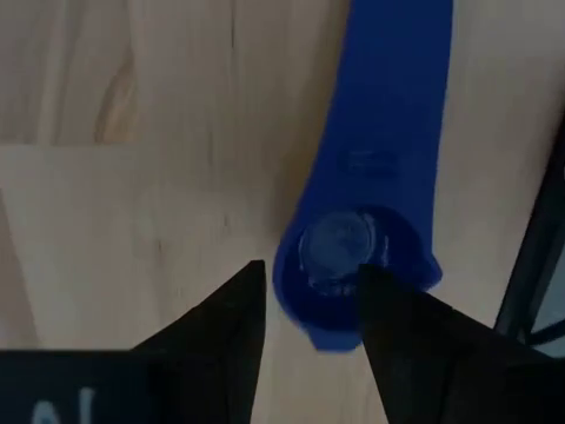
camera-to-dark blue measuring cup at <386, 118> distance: 0.115m
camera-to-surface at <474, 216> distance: 0.155m
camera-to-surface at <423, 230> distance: 0.128m
